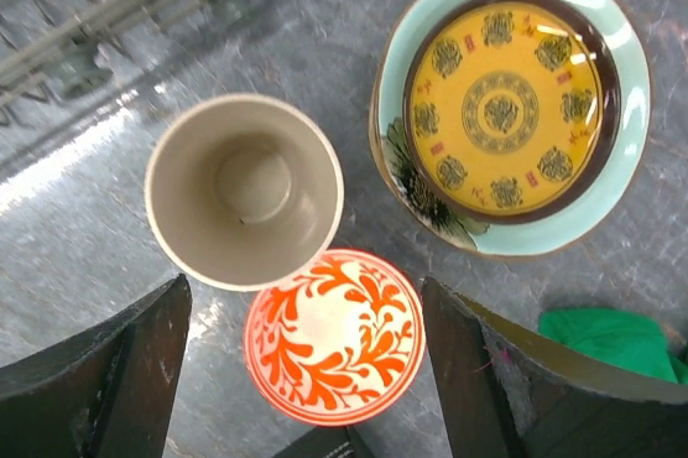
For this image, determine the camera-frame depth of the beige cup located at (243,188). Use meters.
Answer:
Roughly 0.339 meters from the viewpoint.
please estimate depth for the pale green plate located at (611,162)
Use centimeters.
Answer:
33.1 centimeters, roughly.
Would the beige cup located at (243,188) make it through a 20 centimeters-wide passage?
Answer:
Yep.
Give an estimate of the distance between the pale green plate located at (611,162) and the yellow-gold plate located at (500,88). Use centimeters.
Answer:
Somewhere around 9.4 centimeters.
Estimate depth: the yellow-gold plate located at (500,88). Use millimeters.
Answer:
About 326 millimeters.
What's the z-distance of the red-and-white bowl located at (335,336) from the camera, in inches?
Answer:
Somewhere near 13.6 inches.
